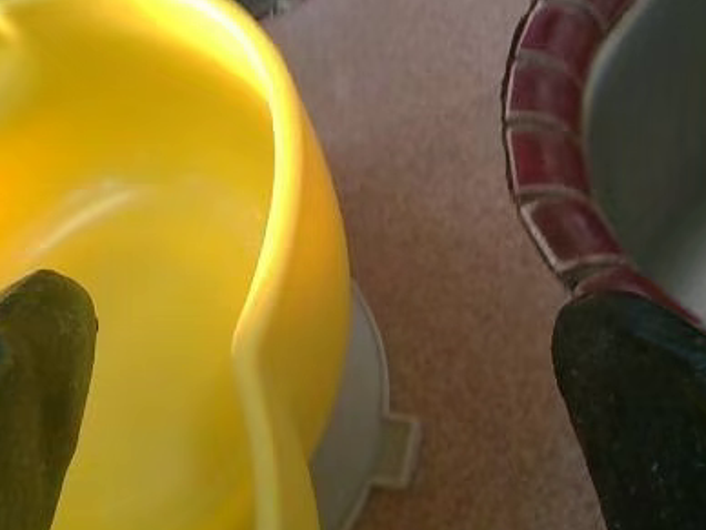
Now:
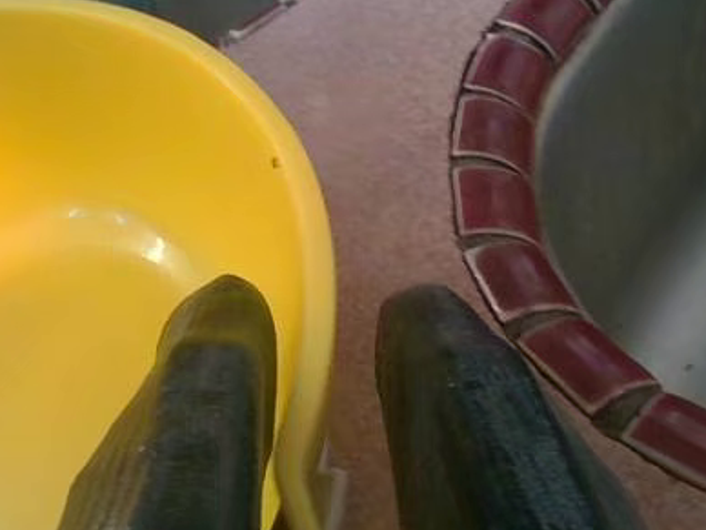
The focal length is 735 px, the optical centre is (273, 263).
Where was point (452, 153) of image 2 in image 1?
[504, 115]
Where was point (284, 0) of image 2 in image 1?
out of view
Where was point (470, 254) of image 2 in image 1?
[525, 209]
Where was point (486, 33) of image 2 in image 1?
[536, 0]
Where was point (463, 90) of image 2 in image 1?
[513, 54]
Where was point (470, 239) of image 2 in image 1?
[524, 195]
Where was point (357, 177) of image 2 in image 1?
[412, 138]
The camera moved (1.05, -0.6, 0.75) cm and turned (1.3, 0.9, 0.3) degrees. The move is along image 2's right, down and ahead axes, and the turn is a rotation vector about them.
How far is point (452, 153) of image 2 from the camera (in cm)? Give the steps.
Match in image 1: (504, 115)
Lens distortion: small
With the camera's turn undone = (504, 115) rotated by (-1.3, -0.9, -0.3) degrees = (490, 132)
Parallax in x = 490 − 452 = 38 px
Pixels from centre = 490 − 273 = 217 px
Depth = (focal length × move right − pixels from centre × move ahead) ÷ parallax = (735 × 1.05 − 217 × 0.75) ÷ 38 = (771.75 − 162.75) ÷ 38 = 609 ÷ 38 = 16.0 cm
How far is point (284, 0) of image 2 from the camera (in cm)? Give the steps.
Match in image 1: out of view, so can't triangulate
Estimated depth ≈ 21.5 cm
